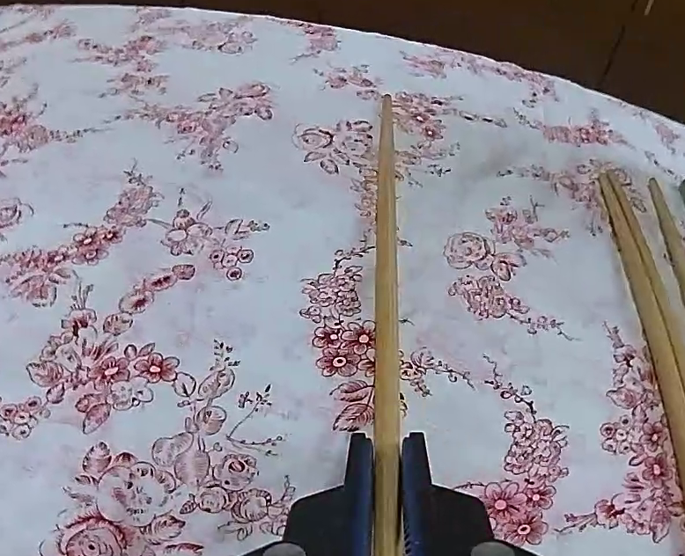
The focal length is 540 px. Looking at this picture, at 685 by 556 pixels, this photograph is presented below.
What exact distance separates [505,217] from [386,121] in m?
0.070

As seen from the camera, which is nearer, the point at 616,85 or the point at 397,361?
the point at 397,361

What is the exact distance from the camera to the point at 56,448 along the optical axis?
0.386 ft

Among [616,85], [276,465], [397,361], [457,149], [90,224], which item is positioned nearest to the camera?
[276,465]

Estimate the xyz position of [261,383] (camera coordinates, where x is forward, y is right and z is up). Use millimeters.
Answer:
(139, -21, -27)

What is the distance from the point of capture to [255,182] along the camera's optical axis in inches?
7.62

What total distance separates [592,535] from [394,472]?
0.183ft

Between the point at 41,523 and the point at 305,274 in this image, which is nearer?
the point at 41,523

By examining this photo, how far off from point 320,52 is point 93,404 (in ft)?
0.722

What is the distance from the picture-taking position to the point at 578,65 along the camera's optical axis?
1.244 m

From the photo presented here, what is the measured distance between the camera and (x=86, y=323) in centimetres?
14.3

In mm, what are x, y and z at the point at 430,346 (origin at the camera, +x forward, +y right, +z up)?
(154, 25, -20)

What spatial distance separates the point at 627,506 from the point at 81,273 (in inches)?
6.84

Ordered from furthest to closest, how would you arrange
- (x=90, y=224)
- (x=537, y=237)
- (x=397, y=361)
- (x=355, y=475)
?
(x=537, y=237)
(x=90, y=224)
(x=397, y=361)
(x=355, y=475)

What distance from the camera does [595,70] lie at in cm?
124.3

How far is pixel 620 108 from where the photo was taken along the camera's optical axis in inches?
11.69

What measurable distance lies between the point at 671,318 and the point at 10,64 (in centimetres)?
34.1

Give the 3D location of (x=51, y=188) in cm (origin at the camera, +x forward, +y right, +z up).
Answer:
(18.0, -10.8, 3.4)

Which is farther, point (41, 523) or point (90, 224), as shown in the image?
point (90, 224)

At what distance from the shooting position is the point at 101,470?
0.378 feet

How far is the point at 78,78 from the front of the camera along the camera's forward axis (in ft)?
0.774

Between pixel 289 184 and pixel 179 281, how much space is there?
5.9cm

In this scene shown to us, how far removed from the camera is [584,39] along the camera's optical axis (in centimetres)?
118.9
